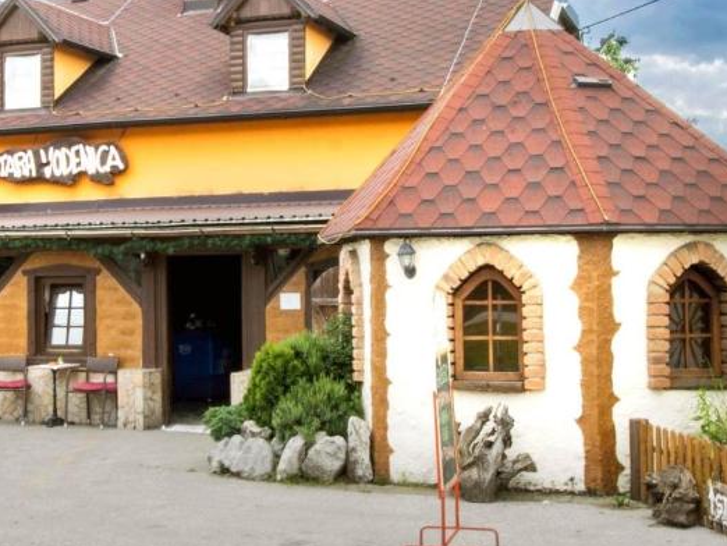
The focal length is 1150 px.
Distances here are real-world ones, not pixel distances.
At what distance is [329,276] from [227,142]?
3611 mm

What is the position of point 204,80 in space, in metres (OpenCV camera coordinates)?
(-2.79, -3.38, 19.81)

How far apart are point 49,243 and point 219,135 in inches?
135

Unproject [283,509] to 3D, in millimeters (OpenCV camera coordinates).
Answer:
(-806, 2339, 11654)

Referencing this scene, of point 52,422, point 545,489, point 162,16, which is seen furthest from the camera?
point 162,16

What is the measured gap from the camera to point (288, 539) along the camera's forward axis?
10407 millimetres

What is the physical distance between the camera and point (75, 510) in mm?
11659

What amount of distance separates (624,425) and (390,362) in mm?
2522

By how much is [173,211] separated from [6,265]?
2.89m

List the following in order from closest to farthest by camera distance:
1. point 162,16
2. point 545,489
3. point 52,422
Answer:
point 545,489 → point 52,422 → point 162,16

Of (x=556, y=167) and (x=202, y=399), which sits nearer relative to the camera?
(x=556, y=167)

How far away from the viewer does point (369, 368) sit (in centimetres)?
1292

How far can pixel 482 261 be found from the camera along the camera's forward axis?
12.4 meters

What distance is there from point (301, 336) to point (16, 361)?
5.85 metres

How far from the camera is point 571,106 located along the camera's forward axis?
1331cm

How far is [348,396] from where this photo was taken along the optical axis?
13542mm

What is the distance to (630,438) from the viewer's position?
1215cm

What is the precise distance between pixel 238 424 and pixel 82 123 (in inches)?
295

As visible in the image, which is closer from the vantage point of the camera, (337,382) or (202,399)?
(337,382)

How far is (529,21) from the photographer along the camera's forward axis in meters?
14.2

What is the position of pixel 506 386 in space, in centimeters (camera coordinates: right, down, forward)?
(150, 118, 1241)

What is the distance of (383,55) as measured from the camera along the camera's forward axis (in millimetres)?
19568
